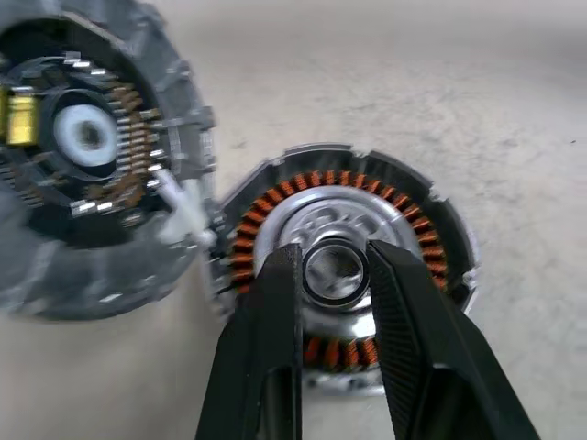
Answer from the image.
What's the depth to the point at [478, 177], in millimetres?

155 mm.

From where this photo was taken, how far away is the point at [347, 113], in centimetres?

17.5 cm.

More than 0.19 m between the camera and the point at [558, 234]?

No.

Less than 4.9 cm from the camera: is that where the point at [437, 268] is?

No.

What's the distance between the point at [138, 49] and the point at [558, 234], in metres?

0.159 m.

